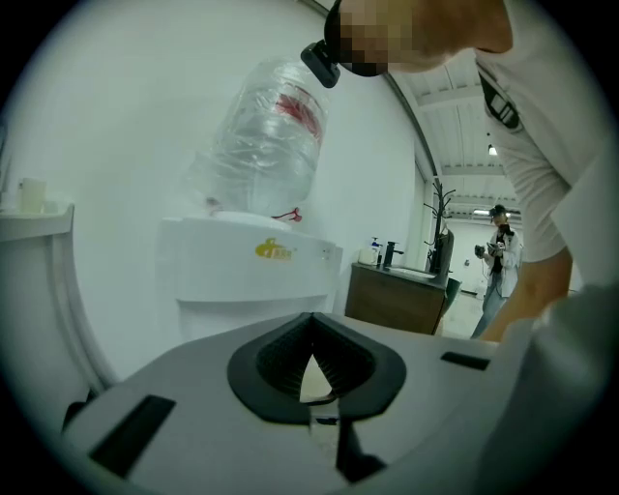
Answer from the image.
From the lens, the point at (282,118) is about 21.0 cm away.
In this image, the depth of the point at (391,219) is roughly 108.9 cm.
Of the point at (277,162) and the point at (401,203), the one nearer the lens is the point at (277,162).
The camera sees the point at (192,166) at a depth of 24.7 cm.
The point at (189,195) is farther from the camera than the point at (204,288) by 9.7 cm.
